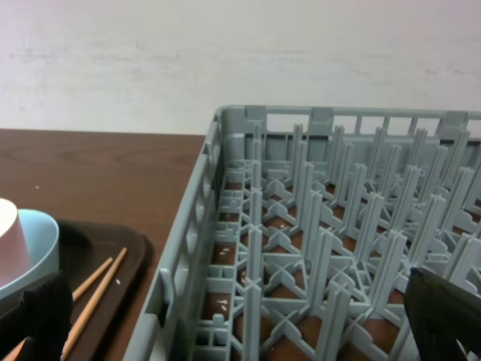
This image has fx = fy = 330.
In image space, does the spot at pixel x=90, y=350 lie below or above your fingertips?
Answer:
below
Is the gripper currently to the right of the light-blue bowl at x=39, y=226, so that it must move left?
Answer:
yes
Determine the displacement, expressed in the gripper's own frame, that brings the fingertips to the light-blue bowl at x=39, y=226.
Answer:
left by 0.199 m, down by 0.103 m, forward by 0.197 m
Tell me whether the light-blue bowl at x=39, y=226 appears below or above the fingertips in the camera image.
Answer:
above
